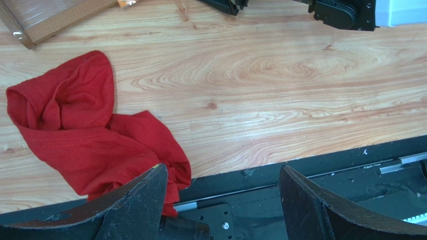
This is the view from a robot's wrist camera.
What forward distance along the gripper's axis separates the fingertips from the red cloth located at (80,131), in cm? 13.3 centimetres.
What lateral offset separates the red cloth located at (80,131) from the gripper's fingertips, in cm? Left: 19.1 centimetres.
